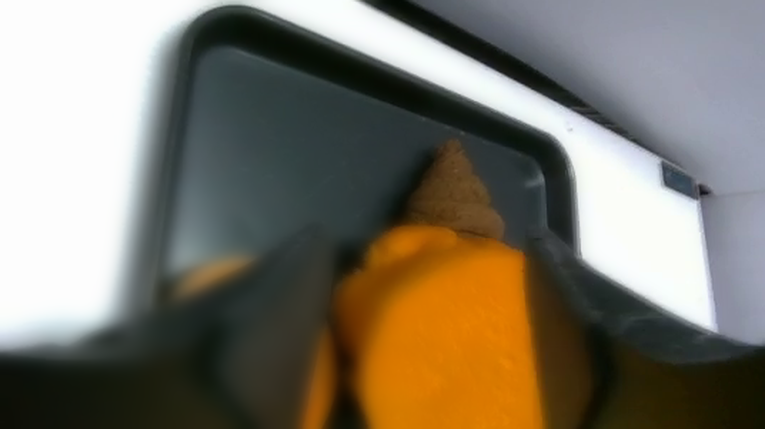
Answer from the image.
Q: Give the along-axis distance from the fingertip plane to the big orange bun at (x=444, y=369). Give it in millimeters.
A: 13 millimetres.
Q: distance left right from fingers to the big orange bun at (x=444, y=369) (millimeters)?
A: 5 millimetres right.
